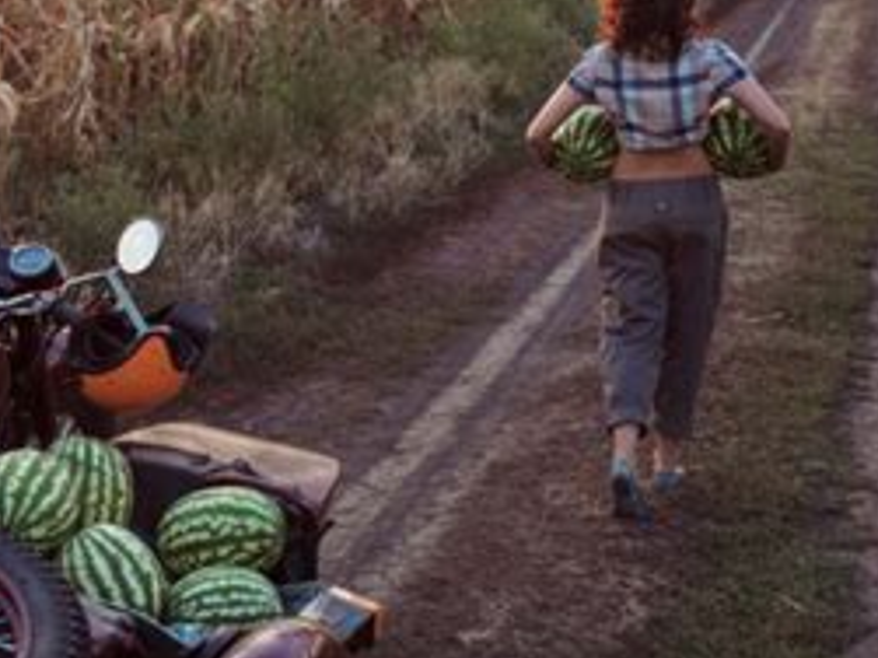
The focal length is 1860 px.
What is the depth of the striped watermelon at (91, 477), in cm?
486.3
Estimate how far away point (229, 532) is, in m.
5.027
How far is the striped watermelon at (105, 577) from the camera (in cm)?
455.1
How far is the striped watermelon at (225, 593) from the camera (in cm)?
466.4
